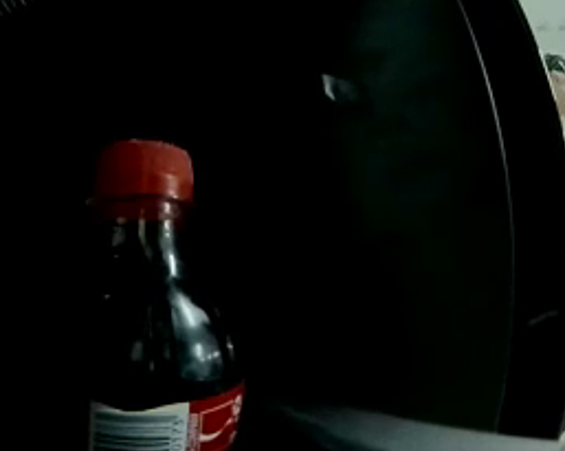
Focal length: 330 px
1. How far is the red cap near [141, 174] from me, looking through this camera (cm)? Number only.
7.7
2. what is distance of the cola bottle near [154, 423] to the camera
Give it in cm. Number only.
6.0
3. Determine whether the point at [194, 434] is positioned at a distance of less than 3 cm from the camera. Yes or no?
no
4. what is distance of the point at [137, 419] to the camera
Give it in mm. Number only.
58
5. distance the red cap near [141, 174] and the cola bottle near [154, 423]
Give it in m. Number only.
0.059
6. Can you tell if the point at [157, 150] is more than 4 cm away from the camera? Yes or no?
yes
